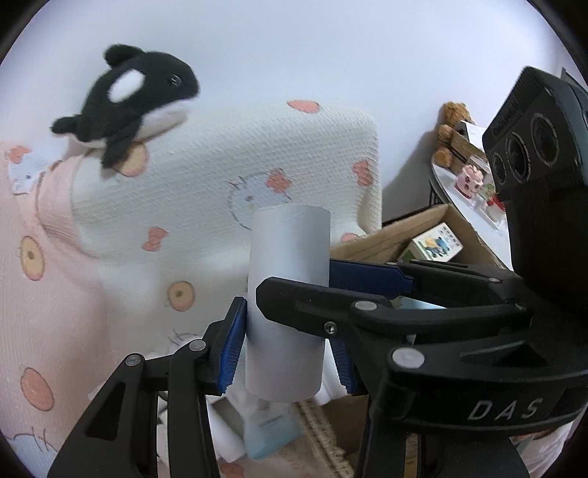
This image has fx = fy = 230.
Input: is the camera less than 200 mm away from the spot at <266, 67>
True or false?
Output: false
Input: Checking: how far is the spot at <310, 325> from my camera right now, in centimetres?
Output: 8.1 cm
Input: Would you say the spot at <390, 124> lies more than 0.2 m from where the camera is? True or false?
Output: true
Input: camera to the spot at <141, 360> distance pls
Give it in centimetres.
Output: 6.0 cm
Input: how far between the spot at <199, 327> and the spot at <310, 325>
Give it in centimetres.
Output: 31.9 cm
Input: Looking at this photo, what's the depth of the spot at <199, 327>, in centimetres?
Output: 33.7 cm
